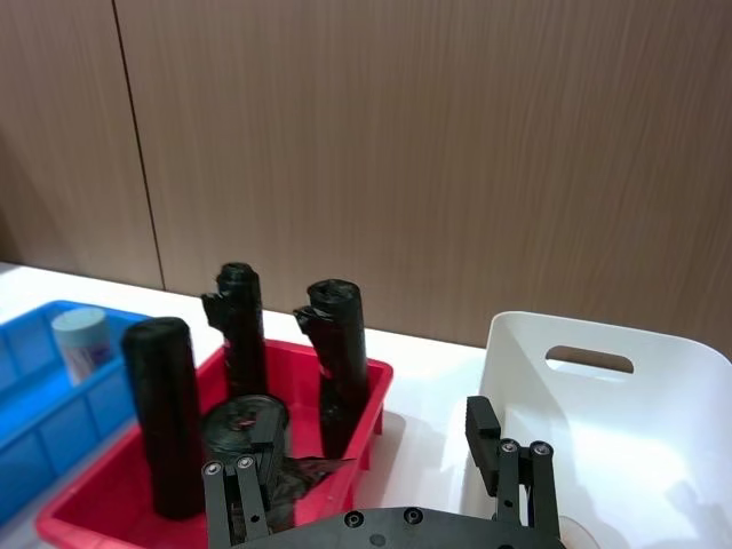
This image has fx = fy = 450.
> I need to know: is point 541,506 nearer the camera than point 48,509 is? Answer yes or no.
yes
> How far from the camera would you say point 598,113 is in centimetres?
45.5 cm
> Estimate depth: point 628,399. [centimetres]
43.1 cm
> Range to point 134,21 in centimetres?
57.0 cm
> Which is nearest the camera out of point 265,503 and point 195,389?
point 265,503
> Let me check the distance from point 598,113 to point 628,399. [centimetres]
28.6 cm
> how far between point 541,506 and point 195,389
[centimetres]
27.0 cm
